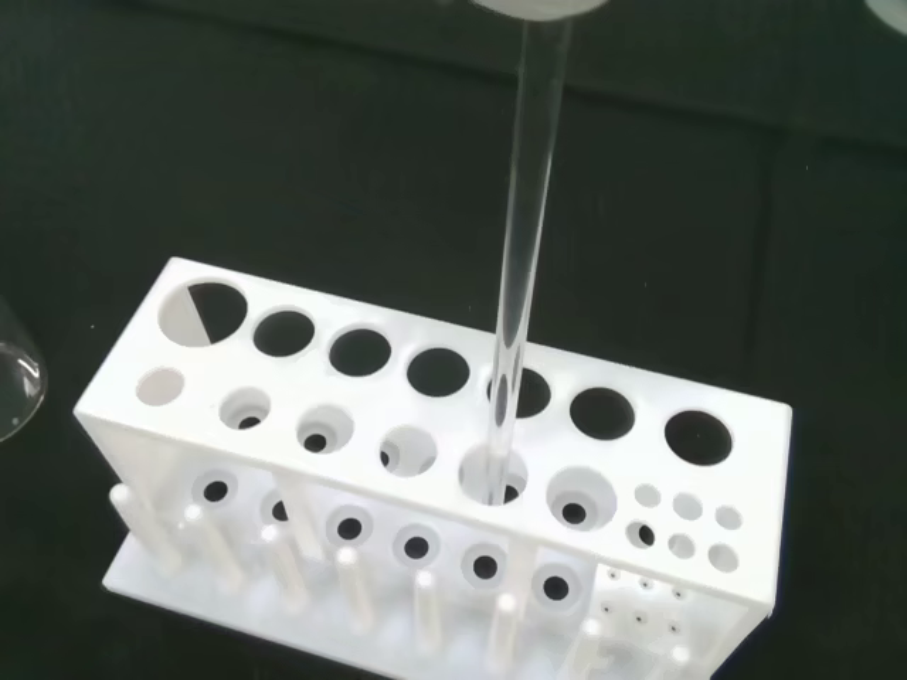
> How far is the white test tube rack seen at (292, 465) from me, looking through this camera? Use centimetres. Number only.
27.8
